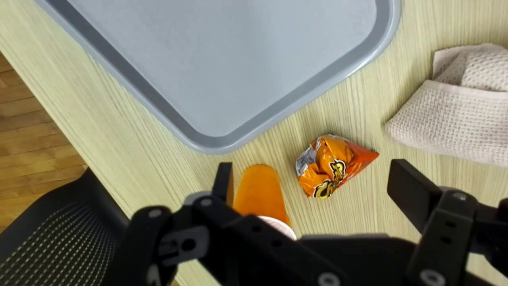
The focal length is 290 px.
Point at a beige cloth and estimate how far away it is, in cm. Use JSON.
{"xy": [460, 111], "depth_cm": 30.5}
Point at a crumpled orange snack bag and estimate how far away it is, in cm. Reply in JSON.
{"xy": [335, 165], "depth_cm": 35.8}
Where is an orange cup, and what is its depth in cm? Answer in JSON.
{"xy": [260, 191], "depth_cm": 36.7}
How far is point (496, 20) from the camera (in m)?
0.317
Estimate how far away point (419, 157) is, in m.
0.413
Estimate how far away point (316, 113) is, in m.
0.382
